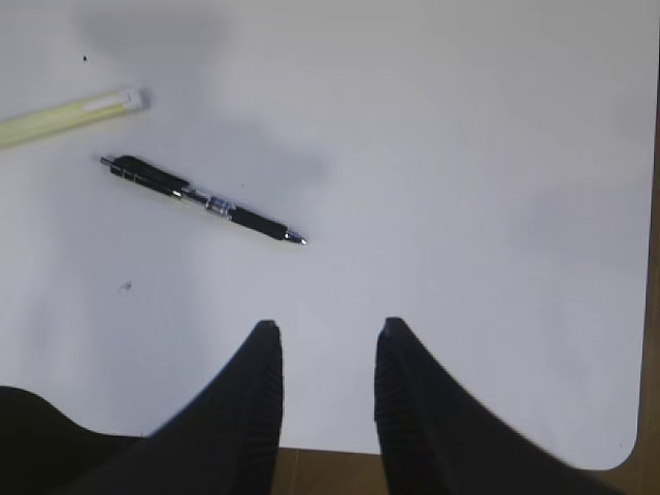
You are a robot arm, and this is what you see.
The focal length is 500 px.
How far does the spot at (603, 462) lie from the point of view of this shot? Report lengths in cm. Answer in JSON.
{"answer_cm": 39}
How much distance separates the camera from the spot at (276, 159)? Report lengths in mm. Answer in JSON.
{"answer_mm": 362}
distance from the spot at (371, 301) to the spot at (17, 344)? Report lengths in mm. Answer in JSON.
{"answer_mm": 234}
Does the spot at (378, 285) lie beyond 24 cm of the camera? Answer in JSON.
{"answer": true}
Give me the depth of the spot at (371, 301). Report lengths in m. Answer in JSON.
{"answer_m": 0.37}
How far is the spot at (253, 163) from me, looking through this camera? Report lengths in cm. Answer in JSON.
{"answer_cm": 36}
